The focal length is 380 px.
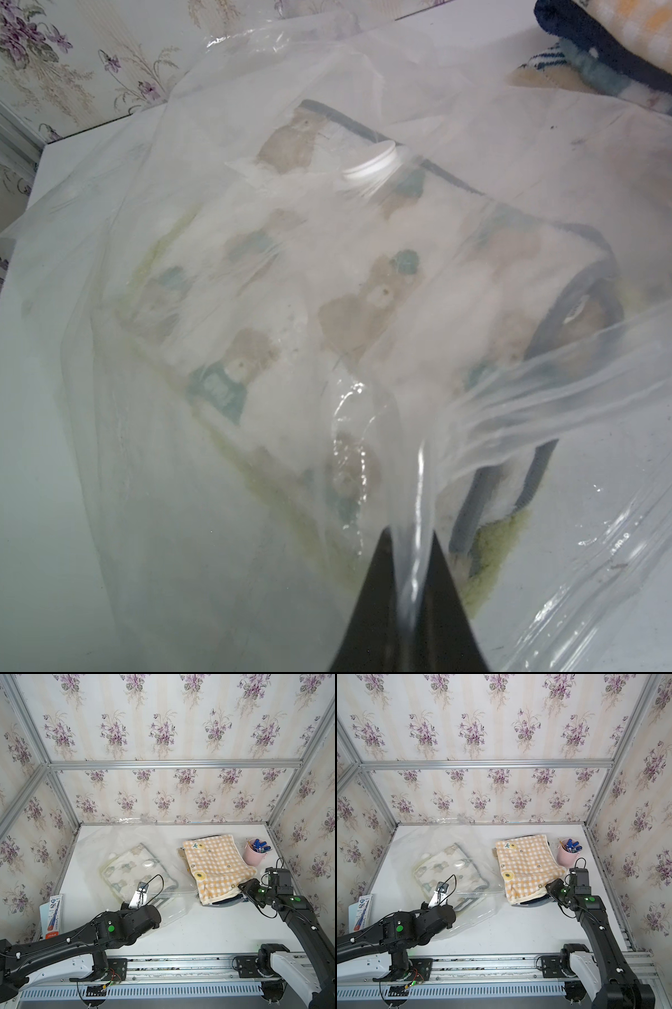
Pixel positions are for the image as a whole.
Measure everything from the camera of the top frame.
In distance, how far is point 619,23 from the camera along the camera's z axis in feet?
0.694

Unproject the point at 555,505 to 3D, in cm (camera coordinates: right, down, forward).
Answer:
(12.8, 9.3, 20.0)

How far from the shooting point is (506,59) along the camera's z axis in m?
0.367

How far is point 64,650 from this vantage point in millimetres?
279

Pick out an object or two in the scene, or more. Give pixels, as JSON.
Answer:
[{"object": "bear-print blanket", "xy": [315, 304]}]

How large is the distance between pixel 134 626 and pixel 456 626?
28.0 cm

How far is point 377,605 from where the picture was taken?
2.73 inches

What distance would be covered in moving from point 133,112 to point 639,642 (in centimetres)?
73.5

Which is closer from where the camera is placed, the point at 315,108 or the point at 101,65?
the point at 315,108

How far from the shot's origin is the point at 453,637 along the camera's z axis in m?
0.060

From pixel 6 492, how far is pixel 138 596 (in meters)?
0.154

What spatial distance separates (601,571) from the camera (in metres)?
0.181

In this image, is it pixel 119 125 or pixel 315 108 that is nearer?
pixel 315 108

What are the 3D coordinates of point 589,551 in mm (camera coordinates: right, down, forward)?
(140, 112, 186)

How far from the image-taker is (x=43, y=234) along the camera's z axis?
48.7 centimetres

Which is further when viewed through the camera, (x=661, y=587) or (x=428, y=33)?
(x=428, y=33)

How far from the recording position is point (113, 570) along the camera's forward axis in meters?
0.289

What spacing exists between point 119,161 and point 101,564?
40.4 centimetres
